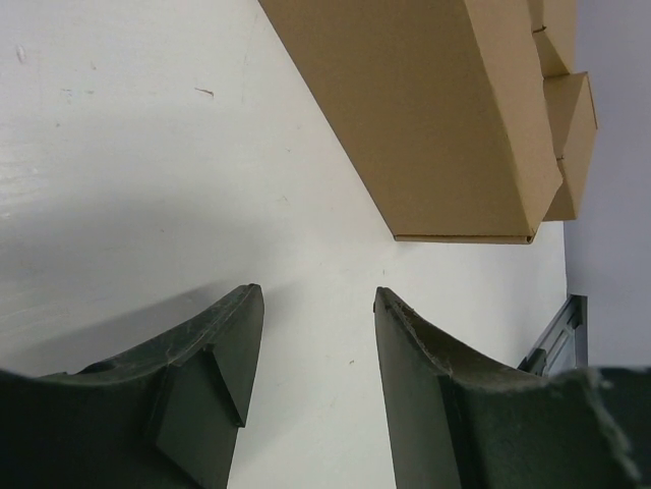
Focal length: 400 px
the paper box at (427,113) camera distance ... 0.19 m
point (396,362) camera distance ... 0.10 m
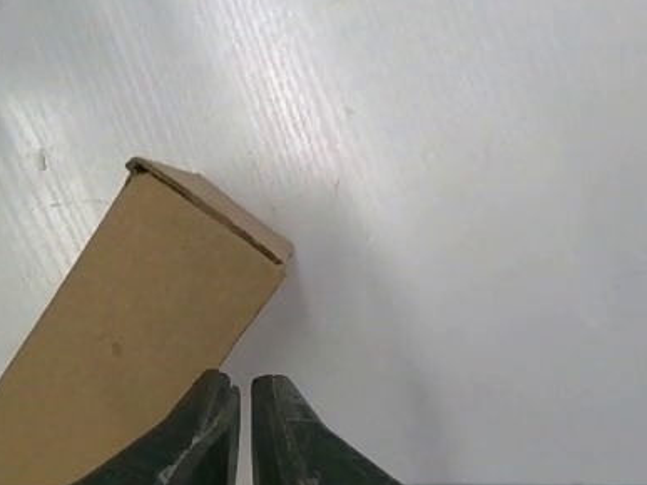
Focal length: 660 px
the paper box at (127,357) camera distance ... 0.18 m
point (293,91) camera distance ... 0.27 m
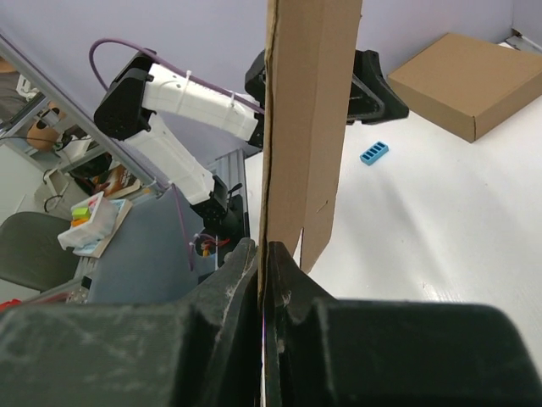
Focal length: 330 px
point (35,209) camera distance ... 2.53 m
point (151,261) camera distance ... 0.87 m
